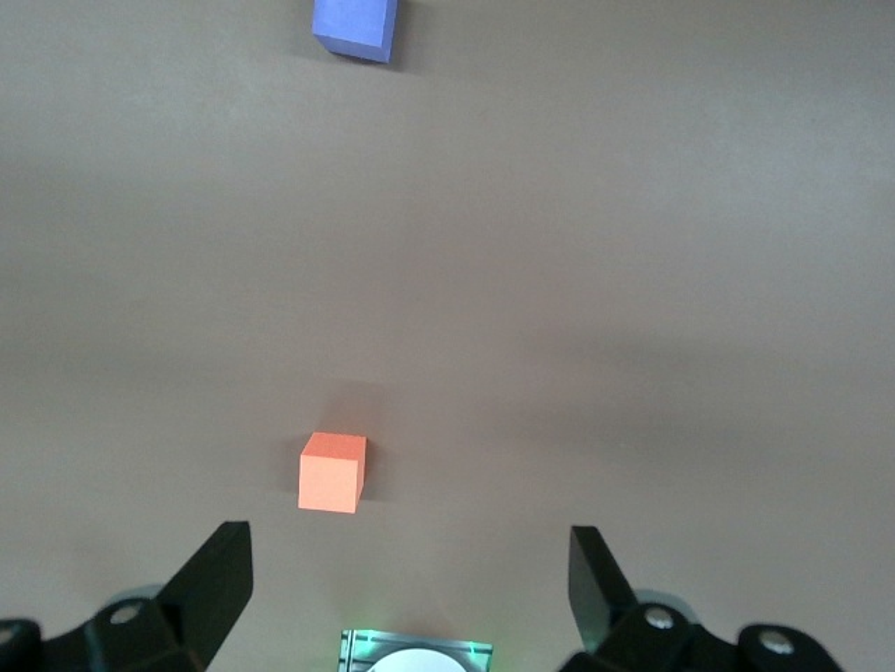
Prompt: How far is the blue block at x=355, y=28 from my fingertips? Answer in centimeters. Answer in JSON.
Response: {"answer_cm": 43.7}

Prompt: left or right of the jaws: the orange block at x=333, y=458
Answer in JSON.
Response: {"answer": "left"}

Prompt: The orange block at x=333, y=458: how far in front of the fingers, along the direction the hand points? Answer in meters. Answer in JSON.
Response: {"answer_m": 0.383}

